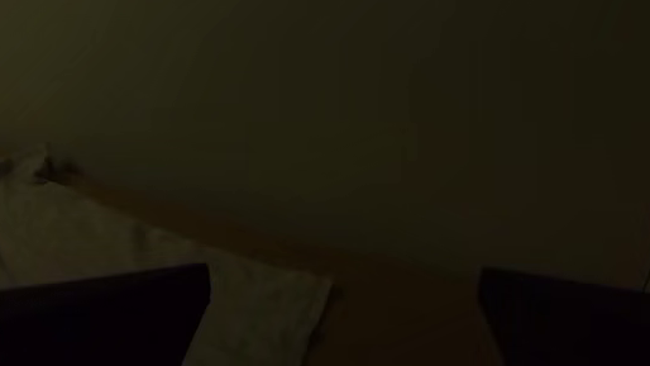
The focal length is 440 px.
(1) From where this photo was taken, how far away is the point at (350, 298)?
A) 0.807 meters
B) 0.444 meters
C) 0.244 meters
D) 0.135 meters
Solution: B
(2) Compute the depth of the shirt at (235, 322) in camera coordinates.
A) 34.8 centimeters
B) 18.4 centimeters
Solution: A
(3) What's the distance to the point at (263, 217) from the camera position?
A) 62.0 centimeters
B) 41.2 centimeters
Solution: A
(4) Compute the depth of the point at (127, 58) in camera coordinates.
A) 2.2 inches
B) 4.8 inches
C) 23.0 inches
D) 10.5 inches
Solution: C
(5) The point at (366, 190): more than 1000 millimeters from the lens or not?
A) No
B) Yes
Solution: A
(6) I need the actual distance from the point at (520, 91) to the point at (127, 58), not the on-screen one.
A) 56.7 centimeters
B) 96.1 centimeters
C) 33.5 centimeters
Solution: A
